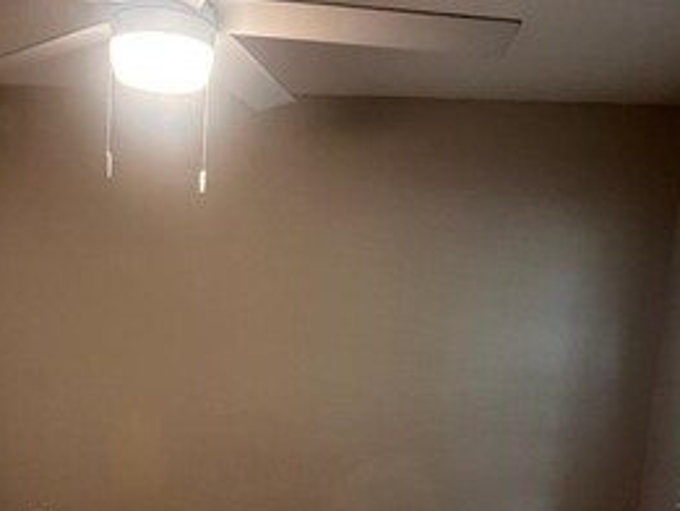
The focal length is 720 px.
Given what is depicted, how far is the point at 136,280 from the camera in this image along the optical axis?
3233 millimetres

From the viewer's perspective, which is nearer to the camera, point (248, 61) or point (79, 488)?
point (248, 61)

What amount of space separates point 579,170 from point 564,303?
1.82ft

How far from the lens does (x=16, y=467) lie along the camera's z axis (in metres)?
3.22

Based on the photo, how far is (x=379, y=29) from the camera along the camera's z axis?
154 cm

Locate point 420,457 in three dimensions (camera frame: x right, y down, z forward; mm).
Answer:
(349, 926, 3232)

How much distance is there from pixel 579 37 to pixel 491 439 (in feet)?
5.49

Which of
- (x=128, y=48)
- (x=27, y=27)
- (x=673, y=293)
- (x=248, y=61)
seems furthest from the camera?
(x=673, y=293)

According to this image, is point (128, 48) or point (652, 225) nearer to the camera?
point (128, 48)

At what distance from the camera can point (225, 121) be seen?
320 cm

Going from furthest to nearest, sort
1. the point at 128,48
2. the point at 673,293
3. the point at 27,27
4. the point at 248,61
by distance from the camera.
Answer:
the point at 673,293
the point at 27,27
the point at 248,61
the point at 128,48

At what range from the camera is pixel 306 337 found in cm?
324

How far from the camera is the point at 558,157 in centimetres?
324

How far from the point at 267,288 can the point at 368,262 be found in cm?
46

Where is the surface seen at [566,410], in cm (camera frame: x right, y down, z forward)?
(96, 70, 323)

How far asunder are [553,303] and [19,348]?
2.42 metres

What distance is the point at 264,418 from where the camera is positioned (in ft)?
10.6

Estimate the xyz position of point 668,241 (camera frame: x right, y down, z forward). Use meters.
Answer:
(1.33, -0.03, 3.23)

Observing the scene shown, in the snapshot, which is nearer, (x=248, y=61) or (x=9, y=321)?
(x=248, y=61)

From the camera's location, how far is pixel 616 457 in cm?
324

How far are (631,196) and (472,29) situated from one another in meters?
1.99

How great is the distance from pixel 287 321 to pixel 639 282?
1.49 m

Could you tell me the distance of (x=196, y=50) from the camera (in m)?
1.50
